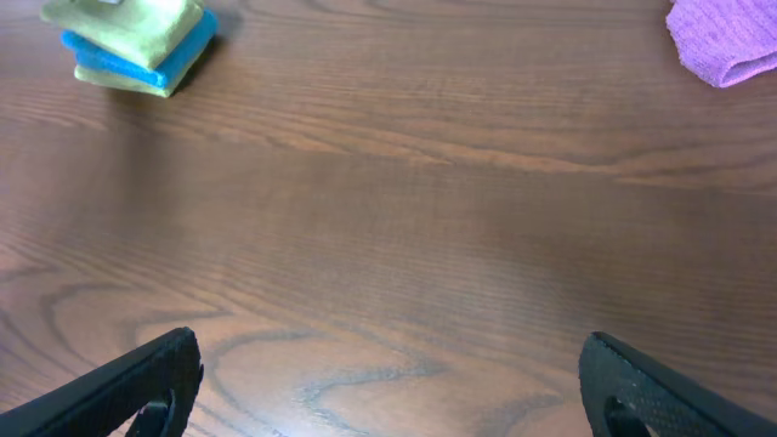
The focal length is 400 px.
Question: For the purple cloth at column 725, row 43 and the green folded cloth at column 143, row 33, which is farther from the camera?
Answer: For the purple cloth at column 725, row 43 versus the green folded cloth at column 143, row 33, the deeper object is the green folded cloth.

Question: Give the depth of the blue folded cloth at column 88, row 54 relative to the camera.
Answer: From the look of it, the blue folded cloth at column 88, row 54 is 49.1 cm from the camera.

